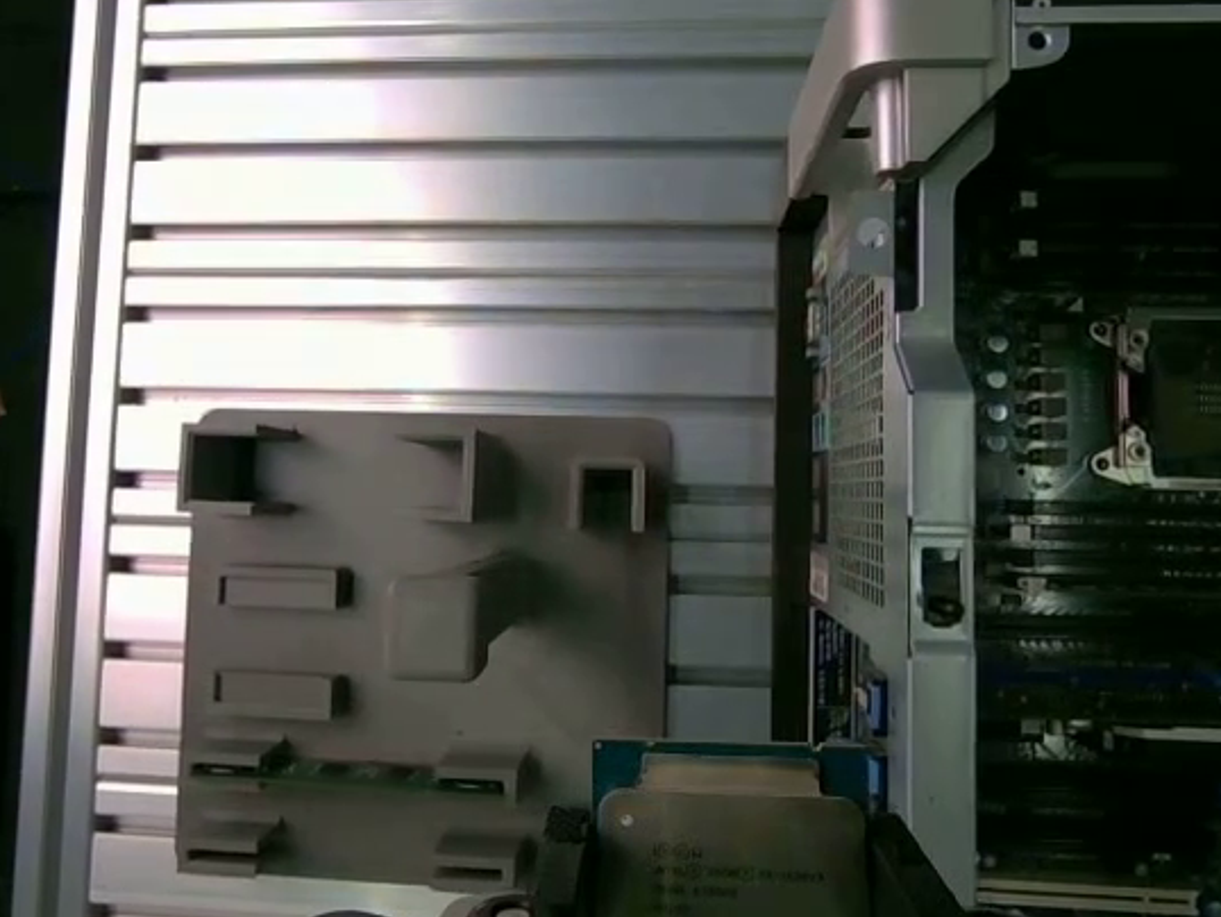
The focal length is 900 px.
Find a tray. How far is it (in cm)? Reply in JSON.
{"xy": [573, 645], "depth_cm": 39.0}
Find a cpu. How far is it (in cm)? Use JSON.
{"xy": [740, 859], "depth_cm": 14.2}
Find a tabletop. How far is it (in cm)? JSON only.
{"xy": [459, 212], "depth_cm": 41.5}
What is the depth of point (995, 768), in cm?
35.0
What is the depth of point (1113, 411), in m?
0.364
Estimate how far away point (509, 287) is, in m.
0.410
